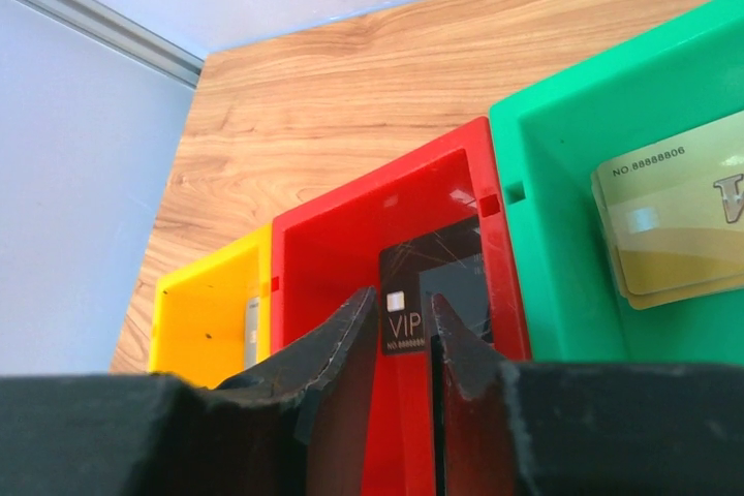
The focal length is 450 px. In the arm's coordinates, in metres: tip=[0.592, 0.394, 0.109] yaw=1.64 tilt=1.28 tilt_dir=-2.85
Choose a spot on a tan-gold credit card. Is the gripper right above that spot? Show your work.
Tan-gold credit card: pixel (730, 200)
Where the gripper would land: (508, 327)
Error right in the image ~ 0.096 m
Error up in the image ~ 0.029 m
Image right, in the arm's axes = (cos(yaw), sin(yaw)) = (cos(1.64), sin(1.64)) = (-0.069, 0.998)
Image up, in the arm's axes = (-sin(yaw), cos(yaw)) = (-0.998, -0.069)
Move = error right * image right + error up * image up = 0.096 * (-0.069, 0.998) + 0.029 * (-0.998, -0.069) = (-0.036, 0.094) m
New position = tip + move = (0.592, 0.394) + (-0.036, 0.094) = (0.556, 0.488) m
Length of the move = sqrt((-0.036)**2 + 0.094**2) = 0.101 m
Lined up (within 0.02 m)? 0.101 >= 0.02, so no
